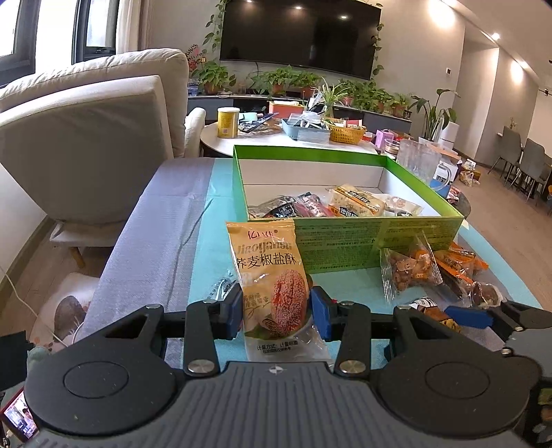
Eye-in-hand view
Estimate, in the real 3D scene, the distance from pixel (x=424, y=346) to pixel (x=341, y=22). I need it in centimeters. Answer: approximately 292.1 centimeters
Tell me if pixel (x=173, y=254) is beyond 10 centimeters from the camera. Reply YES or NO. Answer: YES
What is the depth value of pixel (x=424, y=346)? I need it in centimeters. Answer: approximately 6.2 centimeters
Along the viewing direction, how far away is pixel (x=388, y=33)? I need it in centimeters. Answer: approximately 203.6 centimeters
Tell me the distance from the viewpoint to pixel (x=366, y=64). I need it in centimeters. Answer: approximately 224.4 centimeters
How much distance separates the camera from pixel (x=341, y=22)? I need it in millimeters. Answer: approximately 1934 millimeters
